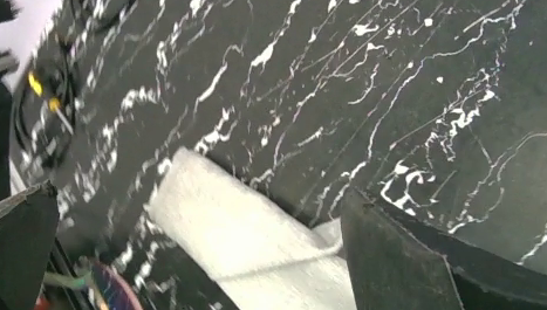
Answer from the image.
What distance separates the surface at <171, 231> from the camera?
[A] 101.8cm [B] 49.1cm
-> B
Is the surface at <170, 190> more distant from the camera than 20cm?
[A] No [B] Yes
-> B
Next, the distance between the surface at <170, 190> and the surface at <144, 151>.
[A] 17.2cm [B] 9.3cm
-> B
Work out whether the surface at <286, 135> or the surface at <144, 151> is the more distant one.
[A] the surface at <144, 151> [B] the surface at <286, 135>
-> A
